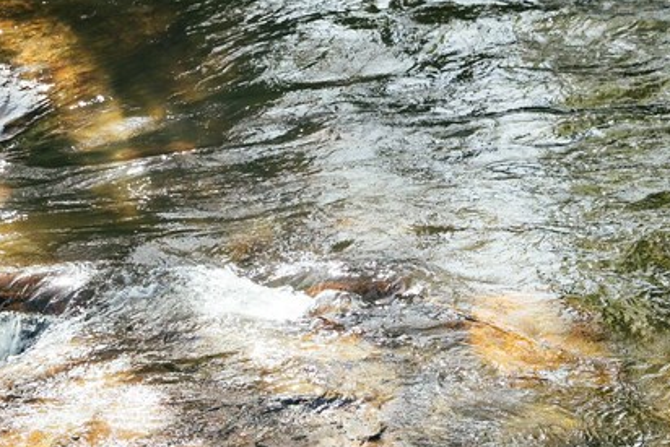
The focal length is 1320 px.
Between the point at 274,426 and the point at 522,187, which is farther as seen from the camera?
the point at 522,187

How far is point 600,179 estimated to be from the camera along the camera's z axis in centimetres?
678

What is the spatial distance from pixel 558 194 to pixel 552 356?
1.47m

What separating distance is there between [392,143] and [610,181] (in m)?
1.30

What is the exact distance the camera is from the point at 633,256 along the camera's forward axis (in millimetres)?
6064

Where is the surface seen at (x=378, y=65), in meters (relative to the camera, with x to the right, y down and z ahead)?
(0.28, -1.01, 8.46)

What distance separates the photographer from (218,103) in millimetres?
8208

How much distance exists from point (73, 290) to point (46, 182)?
148 centimetres

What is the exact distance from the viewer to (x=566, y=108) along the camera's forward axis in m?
7.59

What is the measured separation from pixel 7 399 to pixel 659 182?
11.0ft

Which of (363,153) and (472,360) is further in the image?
(363,153)

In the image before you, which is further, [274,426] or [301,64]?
[301,64]

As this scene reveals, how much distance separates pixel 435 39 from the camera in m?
8.73

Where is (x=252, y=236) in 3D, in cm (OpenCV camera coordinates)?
(-41, 7, 657)

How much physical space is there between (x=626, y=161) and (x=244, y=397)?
2.69m

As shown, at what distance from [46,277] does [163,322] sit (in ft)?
2.50

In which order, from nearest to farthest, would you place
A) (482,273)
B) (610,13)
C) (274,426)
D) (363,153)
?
(274,426)
(482,273)
(363,153)
(610,13)

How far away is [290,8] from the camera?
31.0ft

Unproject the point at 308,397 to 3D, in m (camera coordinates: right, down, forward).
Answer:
(-0.11, 0.69, 5.23)

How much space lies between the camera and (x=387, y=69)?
8402mm

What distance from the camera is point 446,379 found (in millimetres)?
5300

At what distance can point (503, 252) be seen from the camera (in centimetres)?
622

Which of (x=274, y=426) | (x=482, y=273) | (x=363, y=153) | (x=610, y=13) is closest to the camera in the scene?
(x=274, y=426)
